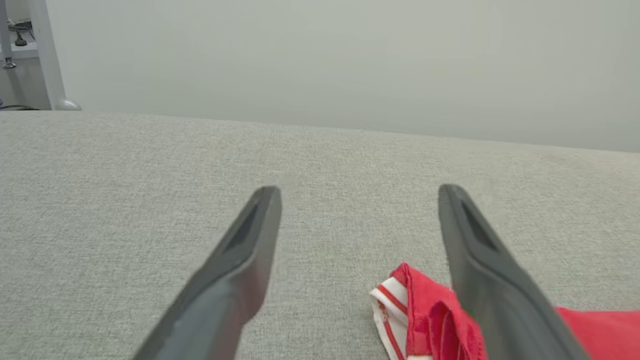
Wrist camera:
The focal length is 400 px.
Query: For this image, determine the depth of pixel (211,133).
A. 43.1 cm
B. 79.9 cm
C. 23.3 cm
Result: A
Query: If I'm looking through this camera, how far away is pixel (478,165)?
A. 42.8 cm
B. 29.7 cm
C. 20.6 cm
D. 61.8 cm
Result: A
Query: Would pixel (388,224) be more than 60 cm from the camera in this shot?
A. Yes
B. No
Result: B
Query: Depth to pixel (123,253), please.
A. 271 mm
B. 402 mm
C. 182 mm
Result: A
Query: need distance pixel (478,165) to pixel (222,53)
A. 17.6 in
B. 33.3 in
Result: A
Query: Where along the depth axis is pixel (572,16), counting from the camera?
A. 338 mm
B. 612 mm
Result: B
